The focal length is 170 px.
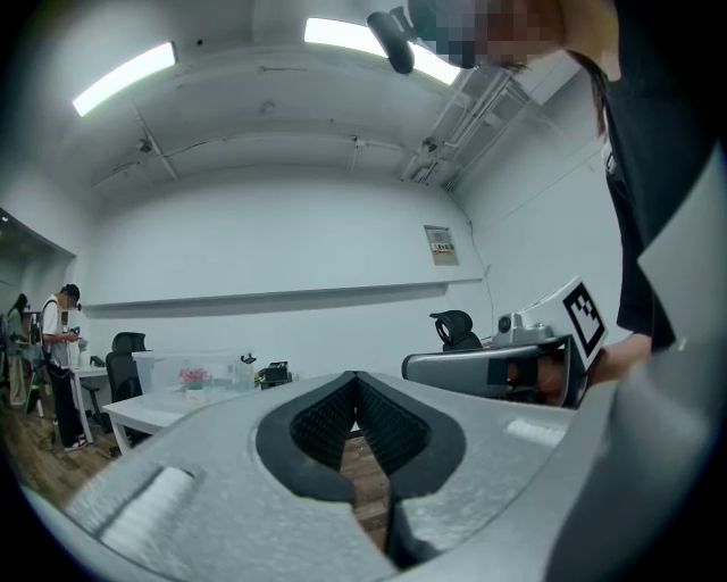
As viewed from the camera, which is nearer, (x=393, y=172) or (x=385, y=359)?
(x=385, y=359)

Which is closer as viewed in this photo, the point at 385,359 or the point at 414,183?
the point at 385,359

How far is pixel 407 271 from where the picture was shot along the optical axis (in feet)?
5.865

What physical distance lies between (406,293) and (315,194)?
151.0cm

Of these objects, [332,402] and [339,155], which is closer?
[332,402]

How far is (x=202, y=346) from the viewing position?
1.231 m

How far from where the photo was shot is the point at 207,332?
1.278m

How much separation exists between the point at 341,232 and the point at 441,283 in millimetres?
1303

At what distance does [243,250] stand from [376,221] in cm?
141.0

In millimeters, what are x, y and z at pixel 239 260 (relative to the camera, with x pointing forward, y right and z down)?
(1388, -1097, -243)

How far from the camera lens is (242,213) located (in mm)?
1501

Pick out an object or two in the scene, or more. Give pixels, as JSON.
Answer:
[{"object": "clear bin", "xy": [169, 368]}]

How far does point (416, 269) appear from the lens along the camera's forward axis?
5.977ft

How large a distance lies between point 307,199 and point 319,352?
5.232 ft

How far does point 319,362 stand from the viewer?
1491 mm

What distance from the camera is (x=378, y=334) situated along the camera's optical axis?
169.7cm

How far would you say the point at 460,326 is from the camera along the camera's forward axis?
73.8 cm

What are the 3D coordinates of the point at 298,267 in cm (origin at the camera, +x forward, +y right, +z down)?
(151.1, -54.9, -17.9)
